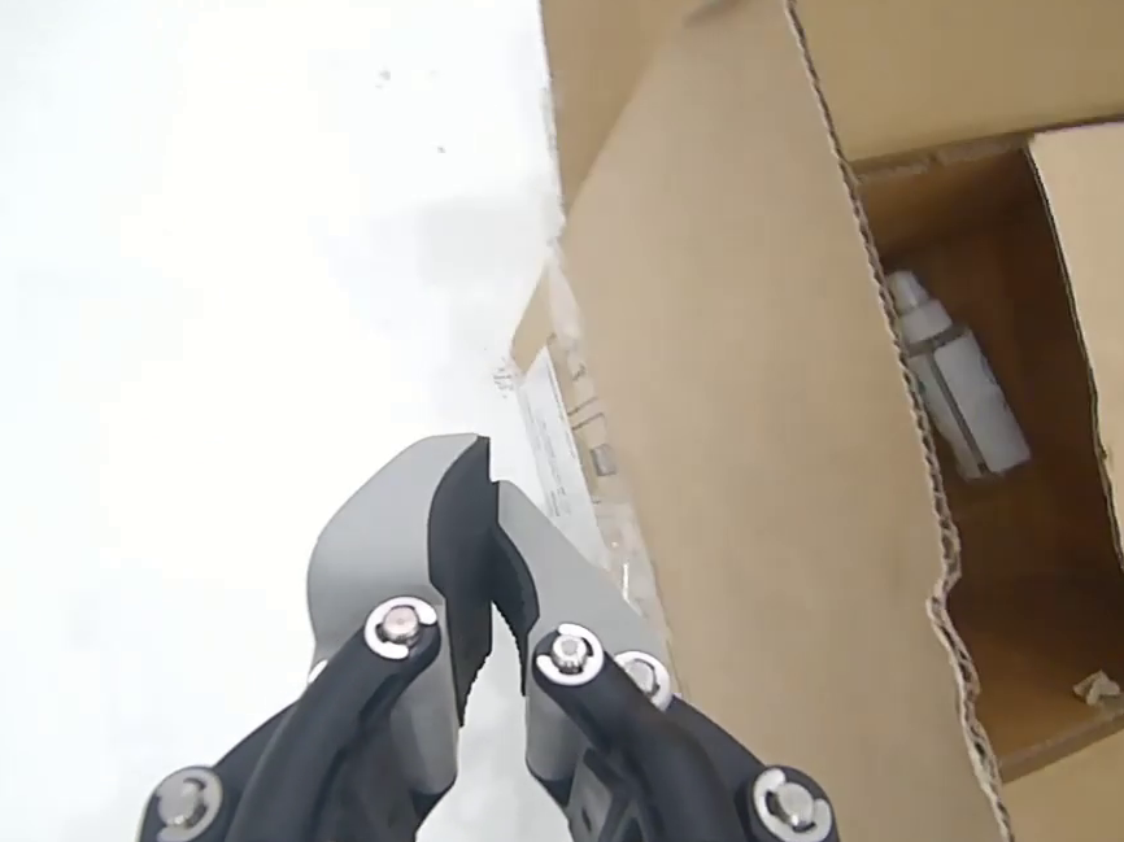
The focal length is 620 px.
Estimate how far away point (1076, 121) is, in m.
0.227
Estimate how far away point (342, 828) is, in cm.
7.4
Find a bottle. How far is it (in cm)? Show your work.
Position in the image: (950, 371)
Endpoints: (901, 270), (999, 473)
Apparent size = √((999 − 901)² + (473 − 270)²) = 225 px
True size ≈ 13.4 cm
Depth = focal length × true size ÷ apparent size = 620 × 13.4 ÷ 225 = 36.9 cm
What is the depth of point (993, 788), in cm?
9.3
